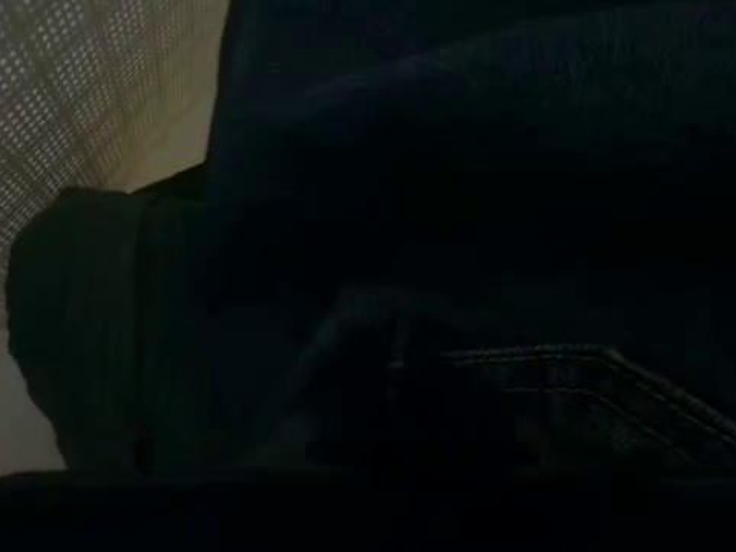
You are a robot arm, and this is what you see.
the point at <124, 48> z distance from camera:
24 cm.
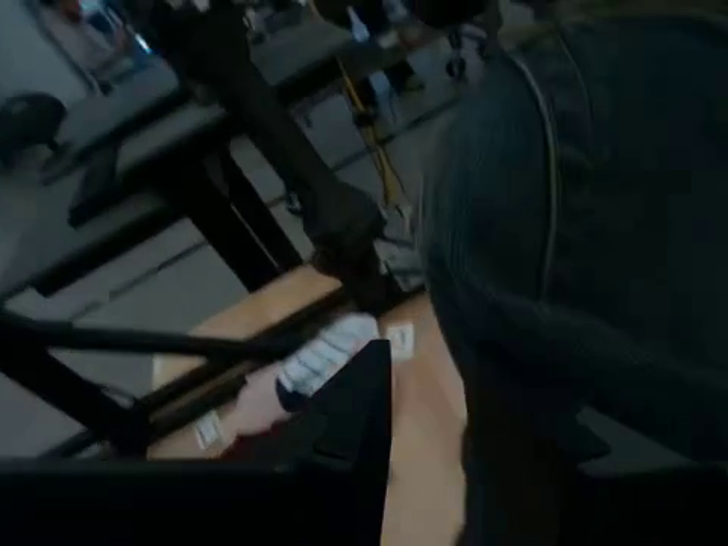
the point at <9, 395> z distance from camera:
249 cm.
